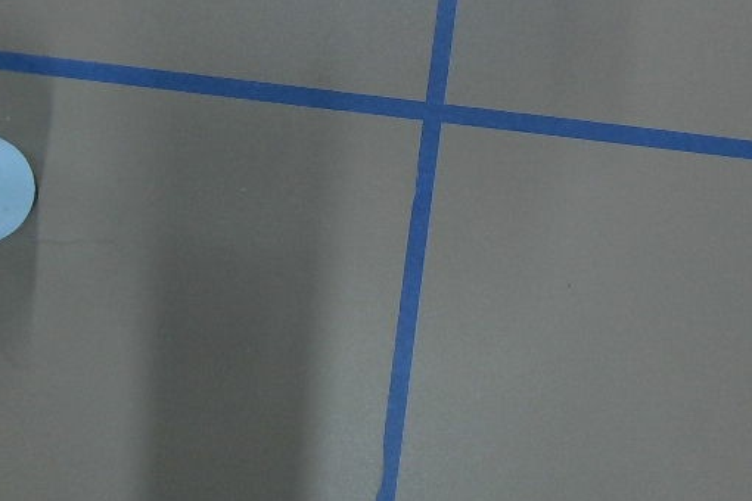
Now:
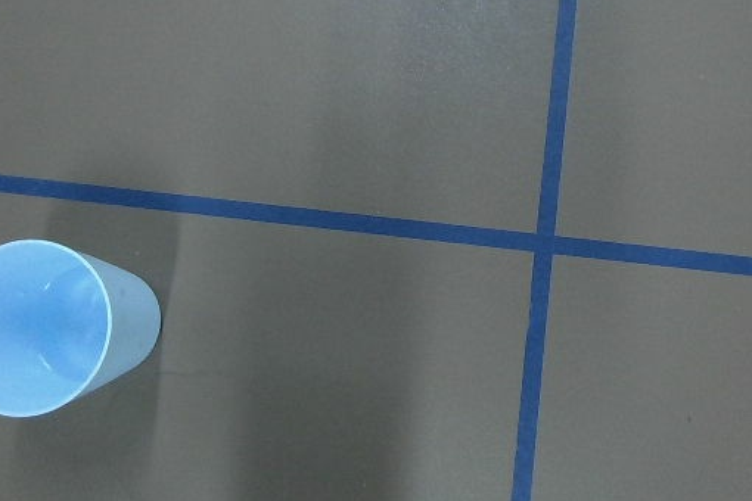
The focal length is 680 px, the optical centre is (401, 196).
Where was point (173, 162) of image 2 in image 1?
[43, 22]
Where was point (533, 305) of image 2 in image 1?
[419, 174]
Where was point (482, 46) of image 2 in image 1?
out of view
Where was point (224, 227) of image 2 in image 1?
[100, 92]
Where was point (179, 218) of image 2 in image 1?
[51, 82]
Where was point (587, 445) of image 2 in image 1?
[469, 311]
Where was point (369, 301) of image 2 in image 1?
[253, 169]
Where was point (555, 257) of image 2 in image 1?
[443, 125]
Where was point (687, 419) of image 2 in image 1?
[568, 286]
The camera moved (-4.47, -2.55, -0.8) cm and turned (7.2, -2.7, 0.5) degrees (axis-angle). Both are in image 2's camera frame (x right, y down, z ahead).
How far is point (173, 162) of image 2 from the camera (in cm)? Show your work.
Match in image 1: (43, 22)
Lens distortion: small
Corrected for the turn = (43, 22) rotated by (-7.2, 2.7, -0.5) degrees = (90, 116)
Disparity in x = 90 - 173 = -83 px
Pixels from centre = 90 - 401 = -311 px
Depth = (focal length * move right - pixels from centre * move ahead) / disparity = (680 * (-4.47) - (-311) * (-0.8)) / (-83) = (-3039.6 - 248.8) / (-83) = -3288.4 / (-83) = 39.6 cm
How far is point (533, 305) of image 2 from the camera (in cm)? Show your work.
Match in image 1: (419, 174)
Lens distortion: small
Corrected for the turn = (419, 174) rotated by (-7.2, 2.7, -0.5) degrees = (451, 259)
Disparity in x = 451 - 533 = -82 px
Pixels from centre = 451 - 401 = 50 px
Depth = (focal length * move right - pixels from centre * move ahead) / disparity = (680 * (-4.47) - 50 * (-0.8)) / (-82) = (-3039.6 - (-40)) / (-82) = -2999.6 / (-82) = 36.6 cm
